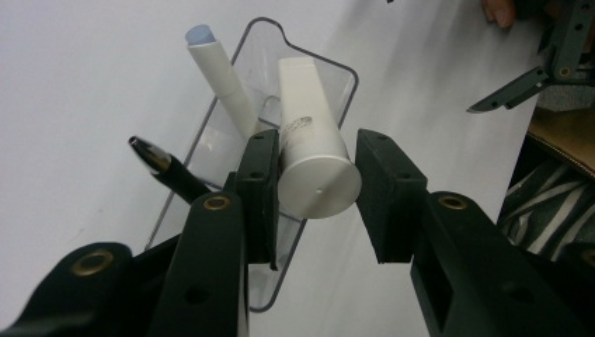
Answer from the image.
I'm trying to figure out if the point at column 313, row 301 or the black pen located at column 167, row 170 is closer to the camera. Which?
The black pen located at column 167, row 170.
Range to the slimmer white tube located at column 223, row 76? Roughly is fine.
13 cm.
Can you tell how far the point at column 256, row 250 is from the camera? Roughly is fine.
8 cm.
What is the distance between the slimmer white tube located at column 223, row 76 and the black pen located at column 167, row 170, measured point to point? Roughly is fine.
4 cm.
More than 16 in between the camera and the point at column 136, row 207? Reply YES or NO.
NO.
